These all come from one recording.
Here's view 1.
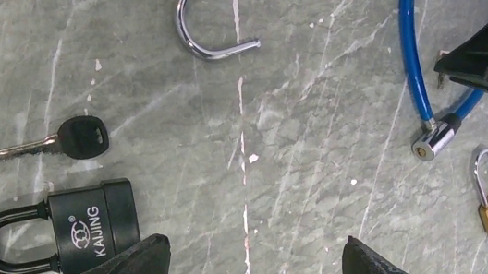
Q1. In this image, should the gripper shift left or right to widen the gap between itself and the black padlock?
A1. Right

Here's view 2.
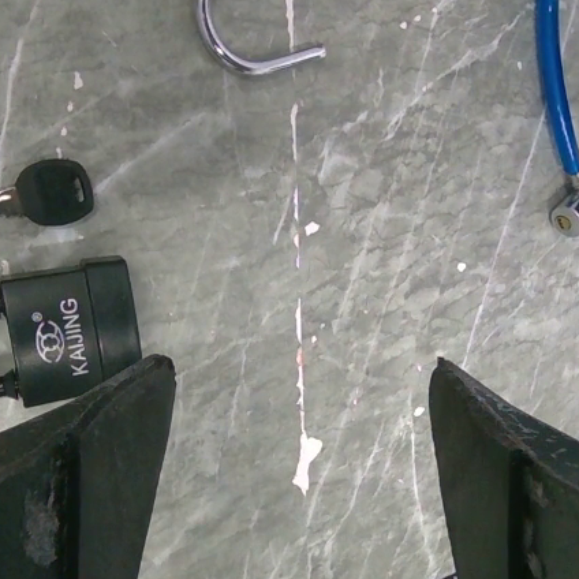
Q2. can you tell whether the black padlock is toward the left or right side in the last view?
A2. Left

